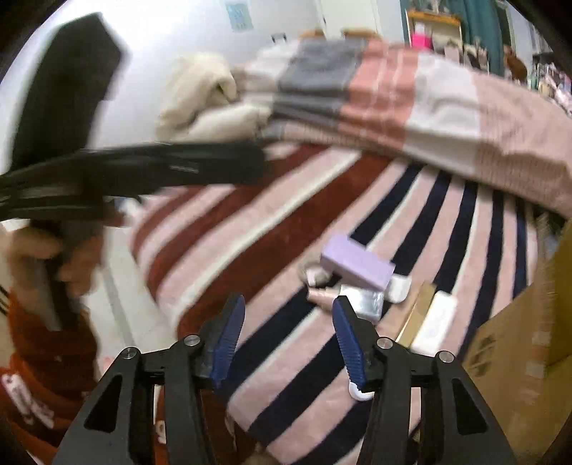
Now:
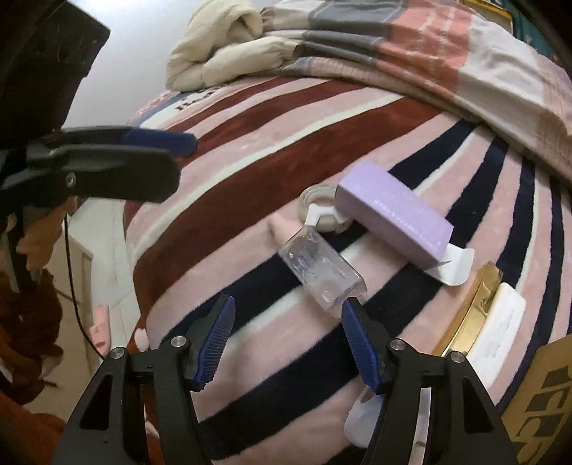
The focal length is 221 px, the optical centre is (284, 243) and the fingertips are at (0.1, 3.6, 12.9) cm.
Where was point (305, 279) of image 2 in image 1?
[311, 313]
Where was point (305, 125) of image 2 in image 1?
[288, 198]
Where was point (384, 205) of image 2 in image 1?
[349, 262]
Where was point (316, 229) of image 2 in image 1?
[315, 285]
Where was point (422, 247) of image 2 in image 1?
[372, 285]
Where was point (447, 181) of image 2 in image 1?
[395, 228]
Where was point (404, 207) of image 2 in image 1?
[361, 261]
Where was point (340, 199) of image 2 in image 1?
[323, 263]
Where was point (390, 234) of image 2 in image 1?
[354, 279]
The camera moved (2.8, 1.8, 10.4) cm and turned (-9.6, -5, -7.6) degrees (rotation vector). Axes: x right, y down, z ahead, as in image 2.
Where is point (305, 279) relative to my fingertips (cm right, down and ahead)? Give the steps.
Match in image 1: (311, 313)
Lens distortion: small
Without the rotation = (311, 313) rotated by (9.6, 5, 7.6) degrees = (322, 279)
Parallax in x = 322 - 305 = 17 px
Pixels from centre = 322 - 284 = 38 px
Depth = (focal length · move right - pixels from centre · move ahead) / parallax = (221 · 2.8 - 38 · 10.4) / 17 = (618.8 - 395.2) / 17 = 223.6 / 17 = 13.2 cm
Right of the camera = (x - centre x) · depth / focal length = (305 - 284) · 13.2 / 221 = 1.3 cm
Down from the camera = (y - centre y) · depth / focal length = (279 - 243) · 13.2 / 221 = 2.2 cm
Offset = (right, down, depth) - fingertips = (1.3, 2.2, 13.2) - (0.1, 3.6, 12.9) = (1.2, -1.4, 0.3) cm
Would the fingertips close on that exact spot? maybe
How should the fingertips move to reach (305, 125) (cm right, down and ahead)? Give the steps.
Match in image 1: (288, 198)
Lens distortion: too large to triangulate
Depth ≈ 25.9 cm
Right of the camera ≈ 2.7 cm
Down from the camera ≈ -15.5 cm
Offset = (right, down, depth) - fingertips = (2.7, -15.5, 25.9) - (0.1, 3.6, 12.9) = (2.6, -19.1, 13.0) cm
Would the fingertips close on that exact spot? no
